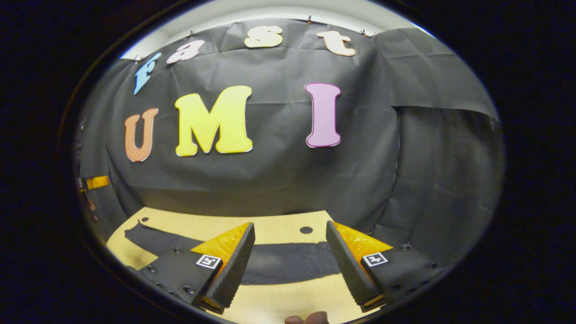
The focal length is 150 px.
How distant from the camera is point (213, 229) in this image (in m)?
0.511

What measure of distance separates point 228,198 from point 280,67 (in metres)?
0.713

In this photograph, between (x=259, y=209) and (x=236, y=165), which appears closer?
(x=236, y=165)

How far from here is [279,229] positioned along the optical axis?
550mm

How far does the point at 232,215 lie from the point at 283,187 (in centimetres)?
30.6

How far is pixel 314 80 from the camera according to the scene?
53.5 cm

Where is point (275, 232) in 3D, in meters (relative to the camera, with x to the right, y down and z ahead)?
(-0.055, 0.311, 0.533)

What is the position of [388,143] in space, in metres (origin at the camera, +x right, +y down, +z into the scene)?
(0.531, -0.136, 0.626)

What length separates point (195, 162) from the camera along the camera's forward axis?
508 mm

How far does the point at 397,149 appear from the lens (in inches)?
24.83

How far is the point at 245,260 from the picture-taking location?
0.314 feet

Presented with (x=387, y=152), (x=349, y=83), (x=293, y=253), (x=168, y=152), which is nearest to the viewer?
(x=293, y=253)

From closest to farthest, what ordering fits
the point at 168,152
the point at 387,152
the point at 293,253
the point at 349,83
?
the point at 293,253 → the point at 168,152 → the point at 349,83 → the point at 387,152

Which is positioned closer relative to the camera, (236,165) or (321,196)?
(236,165)

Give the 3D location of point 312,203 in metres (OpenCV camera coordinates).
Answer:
(0.119, 0.216, 0.695)

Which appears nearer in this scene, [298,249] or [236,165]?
[298,249]

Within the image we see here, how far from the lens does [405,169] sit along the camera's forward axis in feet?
1.948

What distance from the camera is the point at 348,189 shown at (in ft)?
2.245

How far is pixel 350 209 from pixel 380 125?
0.528 meters

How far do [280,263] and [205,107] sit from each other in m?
0.699

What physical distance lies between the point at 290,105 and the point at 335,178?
0.428 meters

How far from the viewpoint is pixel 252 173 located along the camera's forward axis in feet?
1.828

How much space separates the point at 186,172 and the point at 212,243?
1.865 ft
